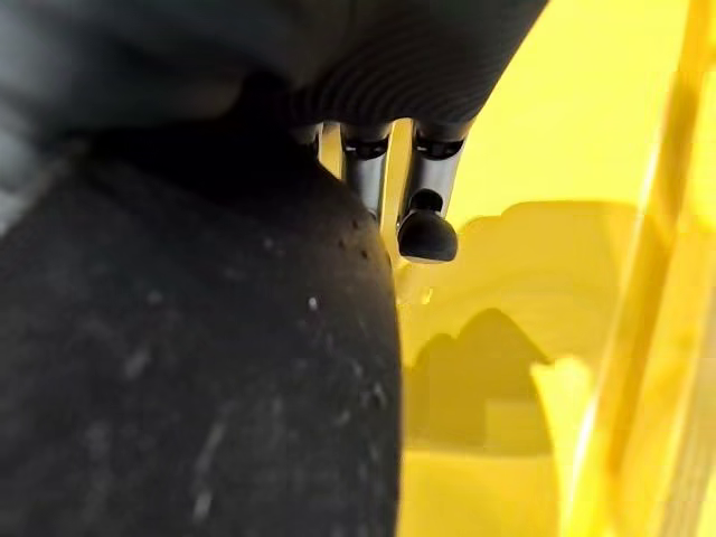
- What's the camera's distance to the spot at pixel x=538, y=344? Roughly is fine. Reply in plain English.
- I'd estimate 14 centimetres.
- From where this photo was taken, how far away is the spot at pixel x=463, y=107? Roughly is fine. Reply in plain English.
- That's 8 centimetres.
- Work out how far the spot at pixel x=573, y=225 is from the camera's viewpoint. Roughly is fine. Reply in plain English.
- Roughly 15 centimetres.
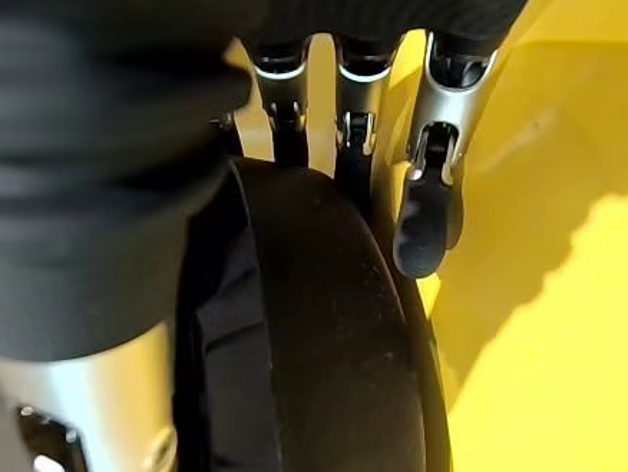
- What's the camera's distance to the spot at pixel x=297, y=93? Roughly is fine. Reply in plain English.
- I'd estimate 14 centimetres.
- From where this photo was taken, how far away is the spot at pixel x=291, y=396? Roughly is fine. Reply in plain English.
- That's 10 centimetres.
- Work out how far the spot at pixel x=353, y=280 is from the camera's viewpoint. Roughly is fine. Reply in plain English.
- Roughly 12 centimetres.
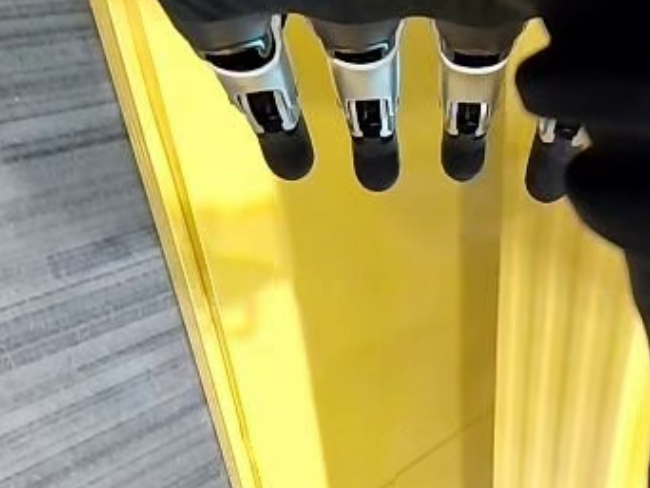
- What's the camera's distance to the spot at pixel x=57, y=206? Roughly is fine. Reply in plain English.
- I'd estimate 63 centimetres.
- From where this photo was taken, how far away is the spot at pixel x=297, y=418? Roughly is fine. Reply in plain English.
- That's 60 centimetres.
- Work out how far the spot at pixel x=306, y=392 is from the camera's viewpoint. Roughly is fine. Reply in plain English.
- Roughly 59 centimetres.
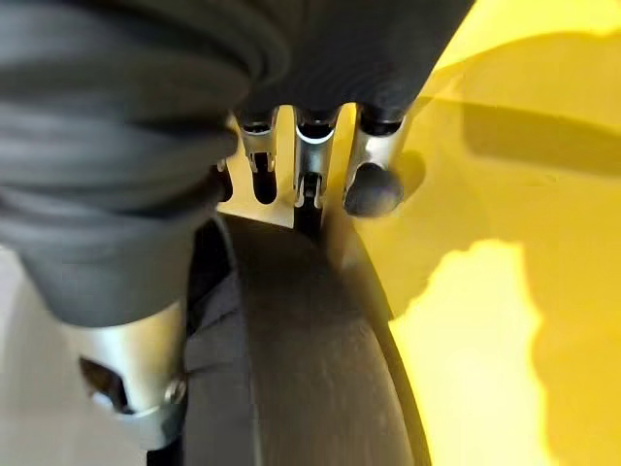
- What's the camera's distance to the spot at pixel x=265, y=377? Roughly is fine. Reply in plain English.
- I'd estimate 9 centimetres.
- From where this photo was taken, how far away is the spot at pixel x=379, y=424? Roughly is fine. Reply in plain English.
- That's 10 centimetres.
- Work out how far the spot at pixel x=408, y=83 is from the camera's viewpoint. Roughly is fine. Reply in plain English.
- Roughly 8 centimetres.
